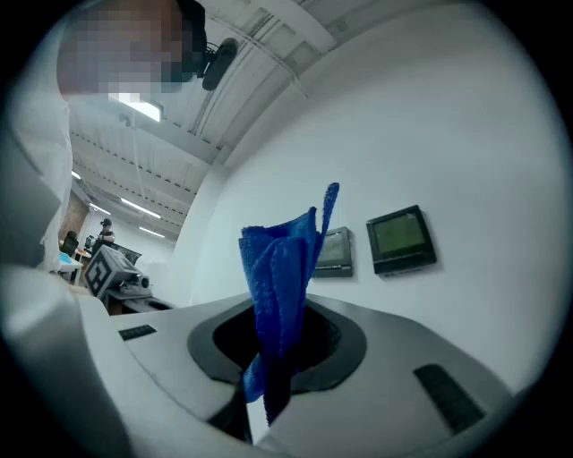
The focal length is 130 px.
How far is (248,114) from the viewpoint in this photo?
1341mm

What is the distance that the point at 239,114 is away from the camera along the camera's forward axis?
134.8 cm

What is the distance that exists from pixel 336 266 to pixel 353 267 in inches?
1.14

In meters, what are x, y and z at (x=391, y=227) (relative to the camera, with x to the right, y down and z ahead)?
(0.153, 0.002, 0.169)

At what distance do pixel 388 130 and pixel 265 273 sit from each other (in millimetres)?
382

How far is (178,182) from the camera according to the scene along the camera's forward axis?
2.443 m

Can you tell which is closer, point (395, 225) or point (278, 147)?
point (395, 225)

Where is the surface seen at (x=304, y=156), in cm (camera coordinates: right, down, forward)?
(6.6, -25.5, 45.6)

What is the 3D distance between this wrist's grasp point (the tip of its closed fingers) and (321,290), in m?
0.155

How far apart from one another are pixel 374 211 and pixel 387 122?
24.5 cm

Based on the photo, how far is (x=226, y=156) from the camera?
167.9 cm

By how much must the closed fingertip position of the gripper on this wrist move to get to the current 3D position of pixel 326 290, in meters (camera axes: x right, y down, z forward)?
(0.077, 0.061, 0.115)

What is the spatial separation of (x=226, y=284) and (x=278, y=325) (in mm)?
591

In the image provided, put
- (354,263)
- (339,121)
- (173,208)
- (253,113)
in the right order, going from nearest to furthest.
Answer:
1. (354,263)
2. (339,121)
3. (253,113)
4. (173,208)

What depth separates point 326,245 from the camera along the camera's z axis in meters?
0.249

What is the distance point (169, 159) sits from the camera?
1906 millimetres

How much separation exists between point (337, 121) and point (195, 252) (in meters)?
1.439

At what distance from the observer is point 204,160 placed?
158.0 centimetres

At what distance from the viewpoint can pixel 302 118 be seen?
2.077 ft

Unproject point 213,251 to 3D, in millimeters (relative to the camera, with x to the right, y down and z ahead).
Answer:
(-504, 176, 859)

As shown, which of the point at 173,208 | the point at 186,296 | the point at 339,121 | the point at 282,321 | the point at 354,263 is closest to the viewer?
the point at 282,321

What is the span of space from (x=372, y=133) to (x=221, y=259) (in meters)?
0.825

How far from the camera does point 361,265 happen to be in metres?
0.194

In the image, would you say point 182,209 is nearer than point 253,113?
No

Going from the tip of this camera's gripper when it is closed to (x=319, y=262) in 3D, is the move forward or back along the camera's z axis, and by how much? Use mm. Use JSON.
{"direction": "forward", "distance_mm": 140}

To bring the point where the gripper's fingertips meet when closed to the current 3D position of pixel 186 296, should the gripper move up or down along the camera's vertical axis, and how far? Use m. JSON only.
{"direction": "down", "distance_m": 0.575}

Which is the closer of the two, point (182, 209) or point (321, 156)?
point (321, 156)
